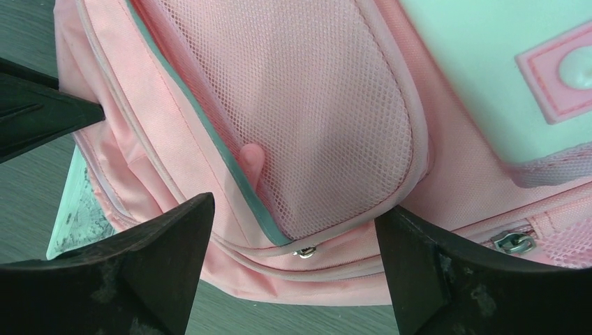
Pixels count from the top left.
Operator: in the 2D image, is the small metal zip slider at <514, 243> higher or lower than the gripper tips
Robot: Lower.
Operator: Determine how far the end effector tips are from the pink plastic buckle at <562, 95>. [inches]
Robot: 4.4 inches.
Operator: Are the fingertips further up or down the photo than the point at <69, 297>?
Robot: Up.
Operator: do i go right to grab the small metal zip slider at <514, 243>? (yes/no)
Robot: Yes.
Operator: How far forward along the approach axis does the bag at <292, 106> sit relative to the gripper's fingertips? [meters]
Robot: 0.023 meters.
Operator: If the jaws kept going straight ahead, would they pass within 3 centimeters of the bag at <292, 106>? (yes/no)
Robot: No.
